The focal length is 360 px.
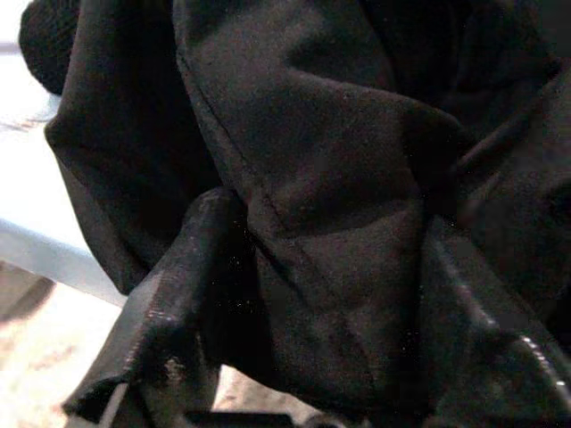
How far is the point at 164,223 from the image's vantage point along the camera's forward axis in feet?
0.325

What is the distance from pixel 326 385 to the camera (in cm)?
7.9

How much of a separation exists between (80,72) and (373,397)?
100mm

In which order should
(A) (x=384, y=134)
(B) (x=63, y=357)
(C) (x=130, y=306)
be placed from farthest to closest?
(B) (x=63, y=357), (A) (x=384, y=134), (C) (x=130, y=306)

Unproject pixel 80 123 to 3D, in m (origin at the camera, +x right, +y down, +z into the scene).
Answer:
(-0.049, -0.021, 0.088)

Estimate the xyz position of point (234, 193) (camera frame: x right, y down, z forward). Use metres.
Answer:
(-0.012, -0.004, 0.090)

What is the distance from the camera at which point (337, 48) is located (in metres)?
0.087

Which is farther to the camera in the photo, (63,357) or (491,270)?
(63,357)

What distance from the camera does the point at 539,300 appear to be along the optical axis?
0.086 meters

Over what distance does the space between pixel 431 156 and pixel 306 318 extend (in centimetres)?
5.1

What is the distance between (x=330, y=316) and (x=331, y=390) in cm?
1.6

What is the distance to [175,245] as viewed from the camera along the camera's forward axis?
2.88 inches

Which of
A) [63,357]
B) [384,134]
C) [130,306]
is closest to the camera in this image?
[130,306]

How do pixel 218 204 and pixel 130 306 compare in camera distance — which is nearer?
pixel 130 306

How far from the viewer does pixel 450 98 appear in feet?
0.357

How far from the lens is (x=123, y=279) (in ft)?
0.311

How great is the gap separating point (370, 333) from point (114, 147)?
3.00 inches

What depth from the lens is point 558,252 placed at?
8.2 cm

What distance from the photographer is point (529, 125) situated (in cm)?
8.9

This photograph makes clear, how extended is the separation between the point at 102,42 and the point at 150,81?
14 mm

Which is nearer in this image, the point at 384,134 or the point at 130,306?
the point at 130,306

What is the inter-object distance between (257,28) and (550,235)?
82mm

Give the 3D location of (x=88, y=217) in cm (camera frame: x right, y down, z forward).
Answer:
(-5.1, 0.2, 9.5)
